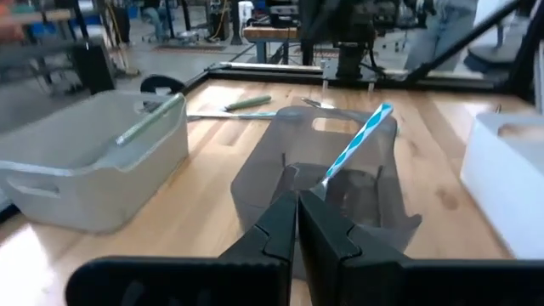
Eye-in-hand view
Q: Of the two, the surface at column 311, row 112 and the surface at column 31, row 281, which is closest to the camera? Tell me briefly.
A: The surface at column 31, row 281 is nearer the lens.
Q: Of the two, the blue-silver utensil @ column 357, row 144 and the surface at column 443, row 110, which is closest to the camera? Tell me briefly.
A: The blue-silver utensil @ column 357, row 144 is nearer the lens.
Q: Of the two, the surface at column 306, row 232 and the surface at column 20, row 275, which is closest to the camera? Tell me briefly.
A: The surface at column 306, row 232 is nearer the lens.
